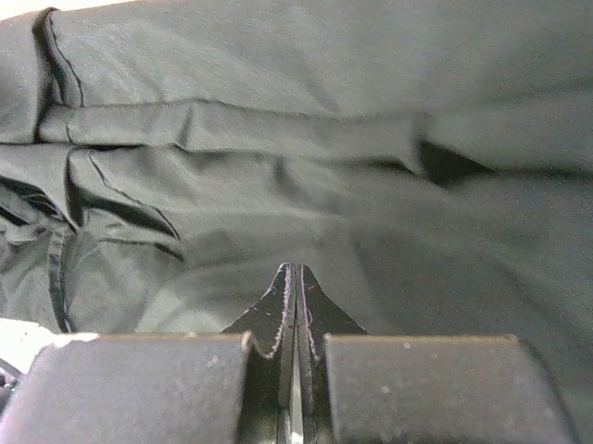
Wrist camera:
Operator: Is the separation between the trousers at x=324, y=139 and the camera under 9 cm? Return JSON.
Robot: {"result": false}
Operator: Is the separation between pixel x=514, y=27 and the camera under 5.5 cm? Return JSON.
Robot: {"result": false}
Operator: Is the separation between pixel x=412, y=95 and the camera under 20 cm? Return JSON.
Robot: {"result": true}
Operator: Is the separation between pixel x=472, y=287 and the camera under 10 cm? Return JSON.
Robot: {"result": false}
